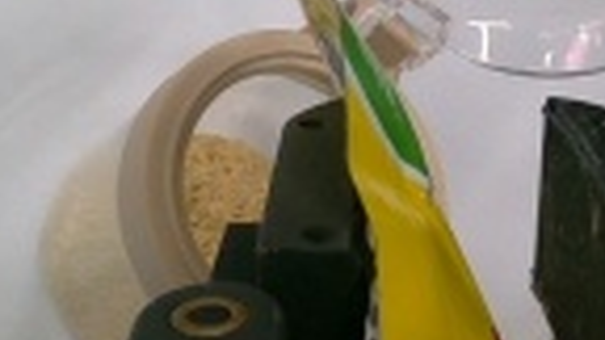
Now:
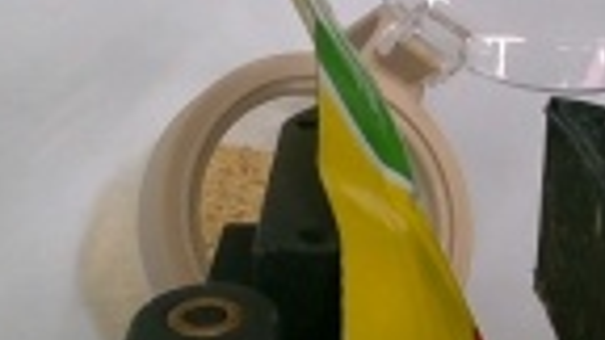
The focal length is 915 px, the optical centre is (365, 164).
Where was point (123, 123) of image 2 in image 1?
[89, 106]
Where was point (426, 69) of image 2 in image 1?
[404, 52]
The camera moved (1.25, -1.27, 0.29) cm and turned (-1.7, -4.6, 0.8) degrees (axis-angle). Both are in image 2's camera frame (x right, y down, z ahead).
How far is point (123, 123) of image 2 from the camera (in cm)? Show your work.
Same point in image 1: (89, 106)
Lens distortion: small
With the camera's turn undone = (89, 106) rotated by (1.7, 4.6, -0.8) degrees = (166, 83)
Disparity in x = 166 - 123 = 43 px
Pixels from centre = 166 - 365 = -199 px
Depth = (focal length · move right - pixels from centre · move ahead) / disparity = (915 · 1.25 - (-199) · 0.29) / 43 = (1143.75 - (-57.71)) / 43 = 1201.46 / 43 = 27.9 cm
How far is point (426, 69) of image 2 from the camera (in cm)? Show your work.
Same point in image 1: (404, 52)
Lens distortion: small
With the camera's turn undone = (404, 52) rotated by (1.7, 4.6, -0.8) degrees = (477, 22)
Disparity in x = 477 - 426 = 51 px
Pixels from centre = 477 - 365 = 112 px
Depth = (focal length · move right - pixels from centre · move ahead) / disparity = (915 · 1.25 - 112 · 0.29) / 51 = (1143.75 - 32.48) / 51 = 1111.27 / 51 = 21.8 cm
